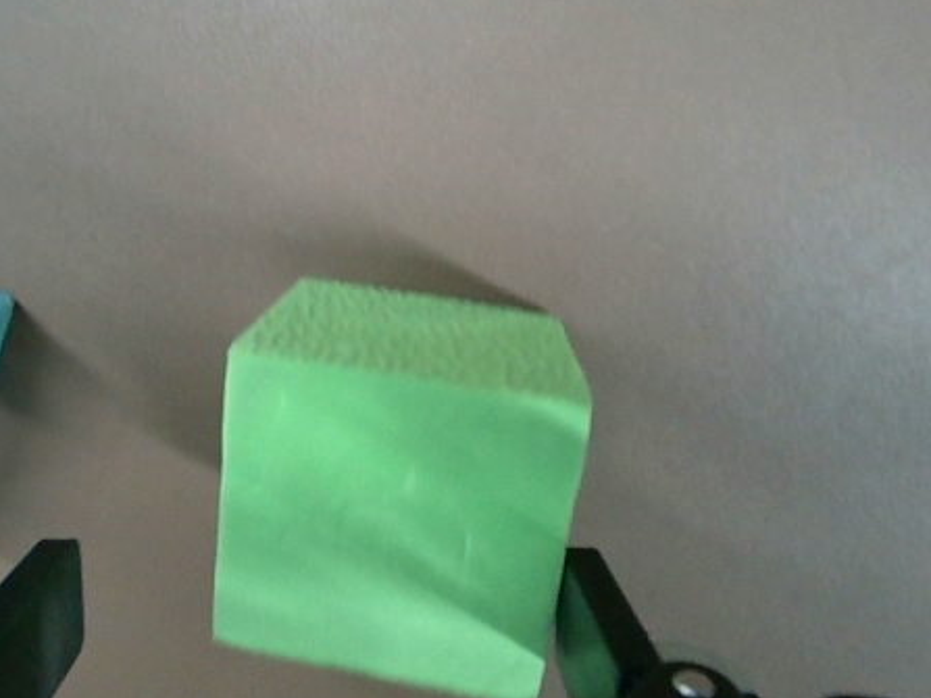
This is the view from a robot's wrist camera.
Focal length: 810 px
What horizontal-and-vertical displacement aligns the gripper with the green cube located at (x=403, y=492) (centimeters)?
1.6 centimeters right and 3.0 centimeters up
